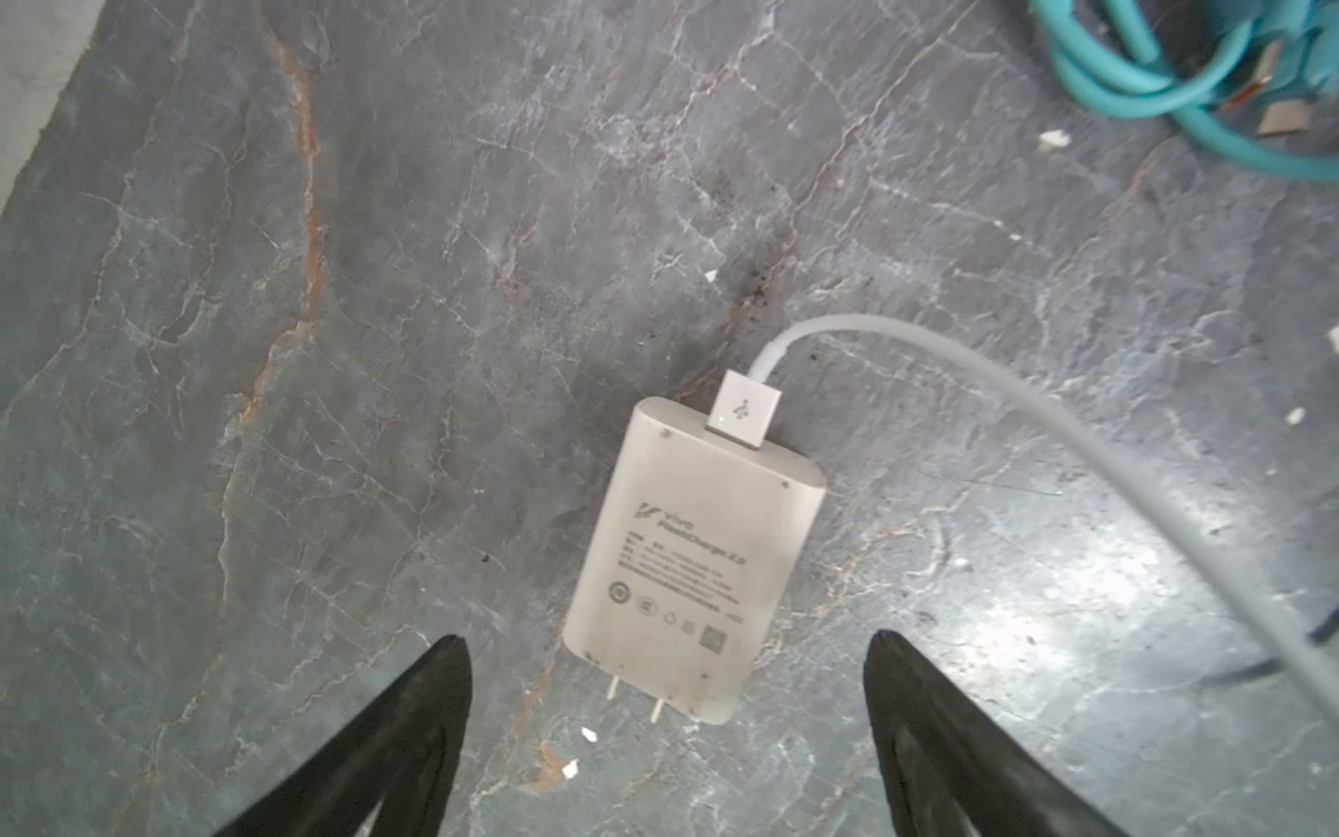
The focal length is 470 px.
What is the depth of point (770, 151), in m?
0.115
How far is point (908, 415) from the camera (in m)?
0.115
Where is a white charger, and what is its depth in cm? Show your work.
Pixel: (713, 498)
Opposite edges: (632, 685), (758, 382)
Size in pixels = sqrt((758 - 632)^2 + (685 - 382)^2) = 328 px
True size: about 7.2 cm
Distance from the camera = focal length * true size / size in pixels = 470 * 7.2 / 328 = 10.3 cm
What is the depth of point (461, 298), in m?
0.136
